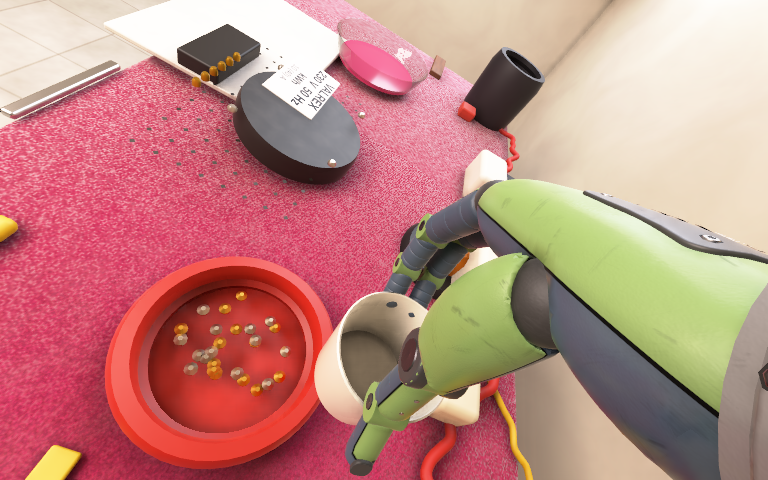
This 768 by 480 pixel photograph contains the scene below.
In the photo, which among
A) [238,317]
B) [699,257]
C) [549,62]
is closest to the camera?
[699,257]

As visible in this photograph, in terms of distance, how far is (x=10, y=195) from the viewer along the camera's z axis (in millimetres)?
449

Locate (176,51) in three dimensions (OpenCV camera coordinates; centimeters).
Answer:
(-45.6, -41.4, 70.7)

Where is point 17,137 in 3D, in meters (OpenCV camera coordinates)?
(-0.563, -0.158, 0.495)

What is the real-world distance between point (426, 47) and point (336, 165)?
7.432 feet

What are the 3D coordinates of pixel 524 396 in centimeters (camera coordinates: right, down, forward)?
(52.6, 58.6, 120.4)

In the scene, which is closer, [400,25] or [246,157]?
[246,157]

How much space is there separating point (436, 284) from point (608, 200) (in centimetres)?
13.6

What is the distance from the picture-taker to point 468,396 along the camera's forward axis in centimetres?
50.9

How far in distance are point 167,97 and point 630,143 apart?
63.12 inches

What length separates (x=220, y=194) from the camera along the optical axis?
594 millimetres

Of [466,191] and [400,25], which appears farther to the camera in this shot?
[400,25]

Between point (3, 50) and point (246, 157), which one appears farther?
point (3, 50)

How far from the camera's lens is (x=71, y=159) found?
1.679 feet

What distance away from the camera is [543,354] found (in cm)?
7.8

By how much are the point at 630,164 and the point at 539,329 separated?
155.1 centimetres

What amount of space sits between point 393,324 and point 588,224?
16.4cm

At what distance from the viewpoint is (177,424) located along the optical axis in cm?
38.3

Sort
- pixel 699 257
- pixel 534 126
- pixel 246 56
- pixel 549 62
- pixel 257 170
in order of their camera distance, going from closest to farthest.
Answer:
1. pixel 699 257
2. pixel 257 170
3. pixel 246 56
4. pixel 534 126
5. pixel 549 62

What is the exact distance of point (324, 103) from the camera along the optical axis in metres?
0.76

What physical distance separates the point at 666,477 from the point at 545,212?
104.2 cm

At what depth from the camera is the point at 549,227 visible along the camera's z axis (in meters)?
0.08

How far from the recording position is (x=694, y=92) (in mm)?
1156
